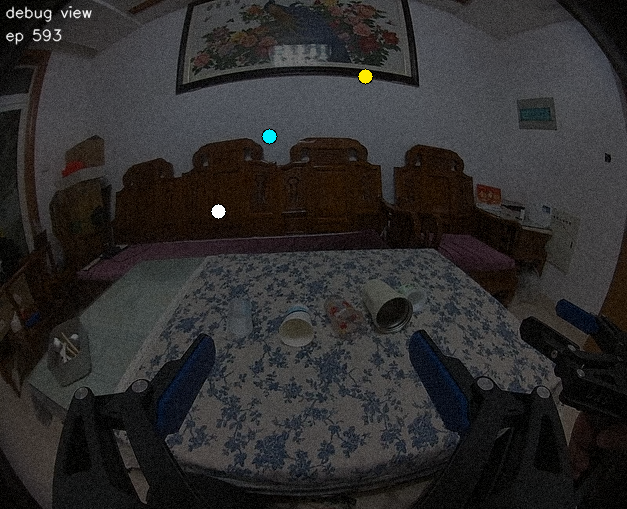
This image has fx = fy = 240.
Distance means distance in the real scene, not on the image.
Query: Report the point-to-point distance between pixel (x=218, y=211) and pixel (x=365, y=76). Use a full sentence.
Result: Measured in 3D, the distance from pixel (x=218, y=211) to pixel (x=365, y=76) is 1.43 meters.
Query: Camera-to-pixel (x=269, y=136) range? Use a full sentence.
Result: Seen from the camera, pixel (x=269, y=136) lies at a depth of 1.46 meters.
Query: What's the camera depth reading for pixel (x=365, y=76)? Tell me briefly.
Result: Pixel (x=365, y=76) is at a depth of 1.29 meters.
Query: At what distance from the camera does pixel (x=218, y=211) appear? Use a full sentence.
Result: The estimated depth of pixel (x=218, y=211) from the camera is 1.55 meters.
